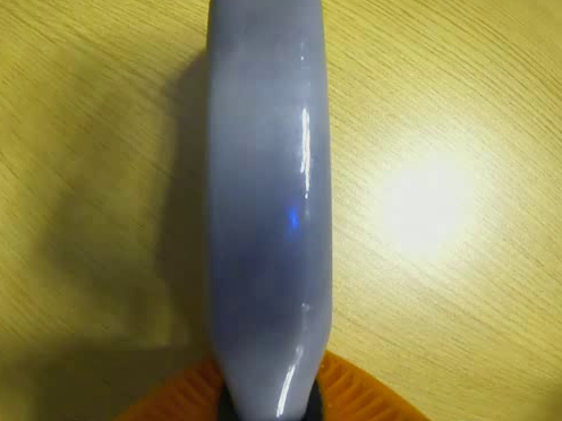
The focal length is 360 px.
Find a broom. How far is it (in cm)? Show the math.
Pixel: (270, 190)
Endpoints: (209, 282), (331, 282)
Size in the image = 331 − 209 = 122 px
Real size ≈ 3.2 cm
Depth = focal length × real size ÷ size in the image = 360 × 3.2 ÷ 122 = 9.4 cm
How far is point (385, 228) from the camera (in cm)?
12.3
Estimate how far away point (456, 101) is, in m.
0.131
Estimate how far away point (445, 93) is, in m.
0.131
